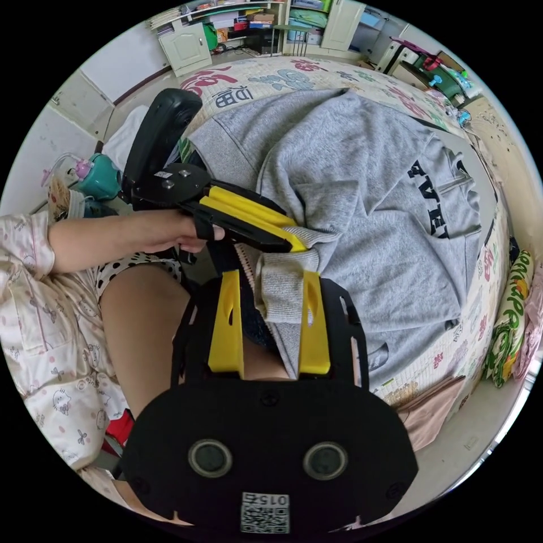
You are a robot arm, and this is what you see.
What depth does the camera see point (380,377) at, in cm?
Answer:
22.8 centimetres
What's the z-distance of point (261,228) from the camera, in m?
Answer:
0.144 metres
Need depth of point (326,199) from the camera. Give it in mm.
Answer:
170 millimetres
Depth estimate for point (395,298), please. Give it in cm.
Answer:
23.5 centimetres
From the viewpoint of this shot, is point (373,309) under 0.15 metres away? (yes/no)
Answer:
No
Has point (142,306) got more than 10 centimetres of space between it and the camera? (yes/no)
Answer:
Yes
